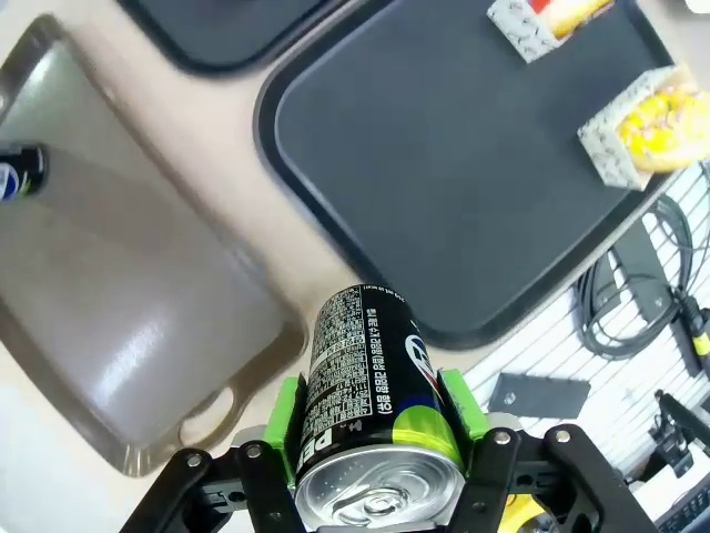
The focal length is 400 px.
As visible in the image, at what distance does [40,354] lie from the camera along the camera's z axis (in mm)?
330

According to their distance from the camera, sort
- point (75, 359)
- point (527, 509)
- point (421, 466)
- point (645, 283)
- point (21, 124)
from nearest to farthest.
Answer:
point (421, 466) < point (21, 124) < point (75, 359) < point (645, 283) < point (527, 509)

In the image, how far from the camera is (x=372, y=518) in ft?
0.336

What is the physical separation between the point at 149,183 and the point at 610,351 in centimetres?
59.9

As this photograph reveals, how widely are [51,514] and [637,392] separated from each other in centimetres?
97.8

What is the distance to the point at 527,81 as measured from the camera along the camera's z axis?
0.269 meters

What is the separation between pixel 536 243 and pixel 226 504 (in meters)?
0.291

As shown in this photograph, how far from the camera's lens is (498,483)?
7.8 centimetres

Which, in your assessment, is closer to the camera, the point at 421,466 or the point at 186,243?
the point at 421,466

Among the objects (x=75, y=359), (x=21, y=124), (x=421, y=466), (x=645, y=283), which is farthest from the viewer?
(x=645, y=283)

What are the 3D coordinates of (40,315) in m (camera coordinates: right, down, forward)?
(-0.320, 0.044, 0.319)

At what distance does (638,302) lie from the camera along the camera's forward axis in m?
0.472

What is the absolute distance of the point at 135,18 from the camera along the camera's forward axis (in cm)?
25.0

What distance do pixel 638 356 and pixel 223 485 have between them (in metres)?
0.632

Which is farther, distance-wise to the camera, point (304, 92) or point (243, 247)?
point (243, 247)

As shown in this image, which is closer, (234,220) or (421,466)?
(421,466)

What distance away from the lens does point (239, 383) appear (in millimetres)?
333

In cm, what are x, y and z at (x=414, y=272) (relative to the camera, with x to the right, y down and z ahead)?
(4.6, 0.0, 30.9)

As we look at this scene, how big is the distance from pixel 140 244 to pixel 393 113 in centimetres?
22.7

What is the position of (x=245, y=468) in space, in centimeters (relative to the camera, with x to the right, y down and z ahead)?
(-2.8, 4.9, 9.1)

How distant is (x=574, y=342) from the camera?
493 millimetres

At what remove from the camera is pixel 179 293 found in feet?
1.023

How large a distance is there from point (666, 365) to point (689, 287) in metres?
0.141
